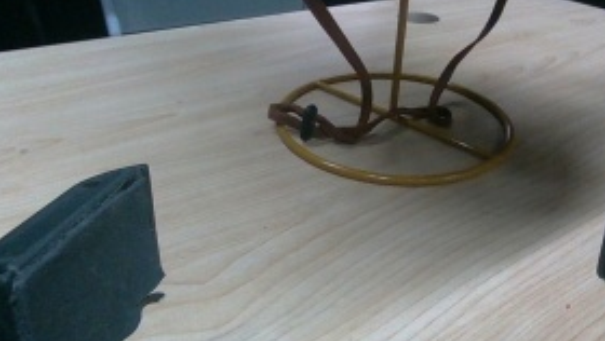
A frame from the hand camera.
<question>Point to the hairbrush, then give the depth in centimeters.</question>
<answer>The camera can't see the hairbrush from here.</answer>
<question>Out of point (63, 303) and point (344, 167), which is closer in?</question>
<answer>That would be point (63, 303).</answer>
<question>please estimate depth for the thin upright rod</question>
<answer>Depth: 28.8 cm.</answer>
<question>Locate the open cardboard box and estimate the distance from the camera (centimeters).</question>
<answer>There isn't an open cardboard box in this view.</answer>
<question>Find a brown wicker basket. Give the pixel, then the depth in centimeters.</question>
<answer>I can't answer that: there isn't a brown wicker basket in the photo.</answer>
